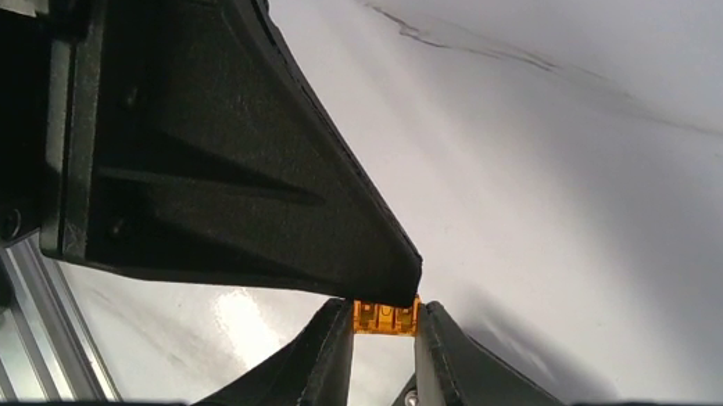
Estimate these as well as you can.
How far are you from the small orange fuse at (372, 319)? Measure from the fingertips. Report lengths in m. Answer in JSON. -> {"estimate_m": 0.004}
